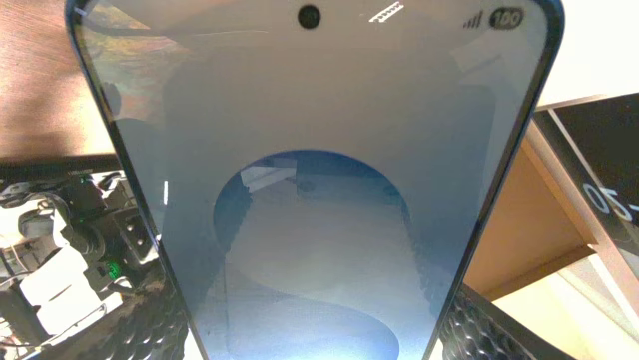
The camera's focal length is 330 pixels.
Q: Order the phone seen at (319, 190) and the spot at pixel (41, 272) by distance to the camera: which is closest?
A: The phone seen at (319, 190) is the nearer one.
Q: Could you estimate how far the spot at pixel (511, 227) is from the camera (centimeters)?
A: Approximately 89.3 cm.
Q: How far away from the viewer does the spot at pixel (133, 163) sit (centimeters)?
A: Somewhere near 6.2 cm.
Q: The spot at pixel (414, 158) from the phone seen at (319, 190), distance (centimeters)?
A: Around 1.9 cm, point to point.
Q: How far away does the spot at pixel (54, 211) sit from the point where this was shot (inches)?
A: Estimated at 19.3 in.
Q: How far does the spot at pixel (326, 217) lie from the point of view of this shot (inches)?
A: Approximately 2.7 in.
